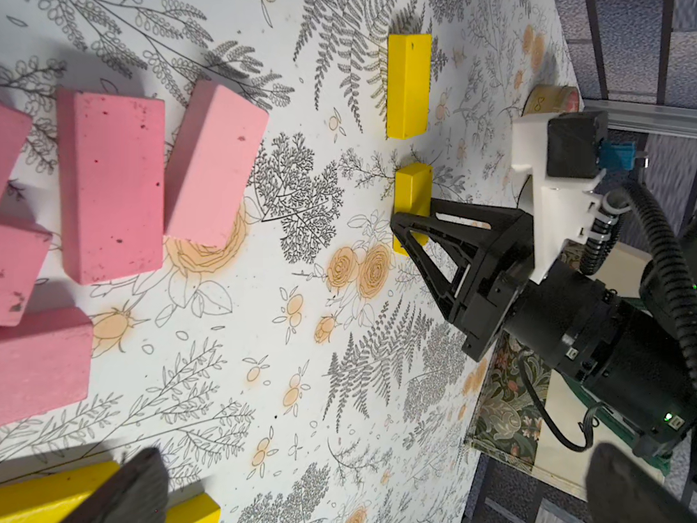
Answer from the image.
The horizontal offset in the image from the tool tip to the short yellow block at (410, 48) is 2.4 cm right.
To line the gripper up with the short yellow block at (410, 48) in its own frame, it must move 5.7 cm up.
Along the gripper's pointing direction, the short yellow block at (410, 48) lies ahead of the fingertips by 21.8 cm.
